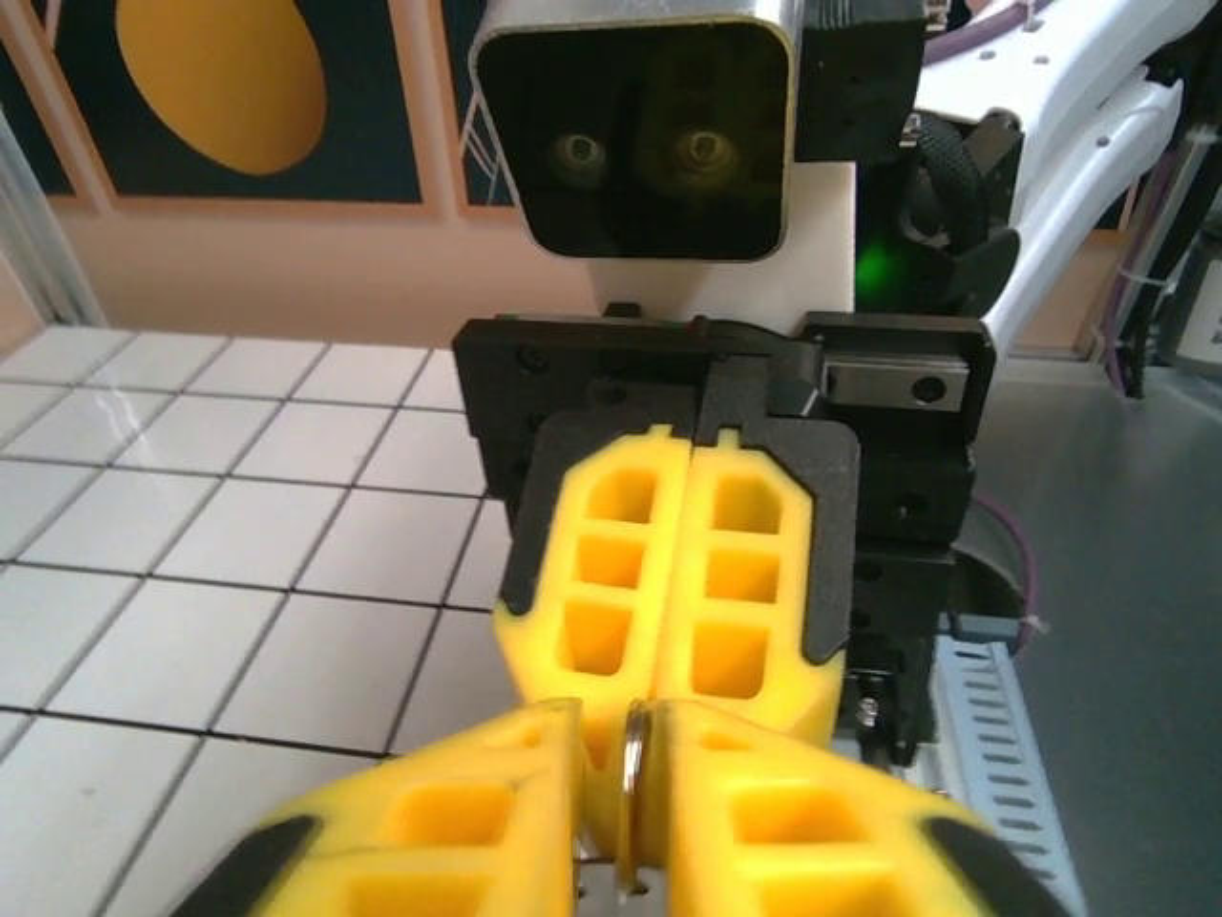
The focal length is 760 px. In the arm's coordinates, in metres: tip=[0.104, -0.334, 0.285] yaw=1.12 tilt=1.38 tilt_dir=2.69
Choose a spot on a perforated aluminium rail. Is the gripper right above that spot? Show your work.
Perforated aluminium rail: at (982, 763)
Where the gripper would land: (618, 756)
Gap right in the image ~ 0.183 m
Gap up in the image ~ 0.154 m
Image right, in the arm's axes = (cos(yaw), sin(yaw)) = (cos(1.12), sin(1.12)) = (0.436, 0.900)
Image up, in the arm's axes = (-sin(yaw), cos(yaw)) = (-0.900, 0.436)
Move = gap right * image right + gap up * image up = 0.183 * (0.436, 0.900) + 0.154 * (-0.900, 0.436) = (-0.059, 0.232) m
New position = tip + move = (0.104, -0.334) + (-0.059, 0.232) = (0.045, -0.102) m
Distance to move = sqrt((-0.059)**2 + 0.232**2) = 0.239 m
Lined up (within 0.02 m)? 0.239 >= 0.02, so no
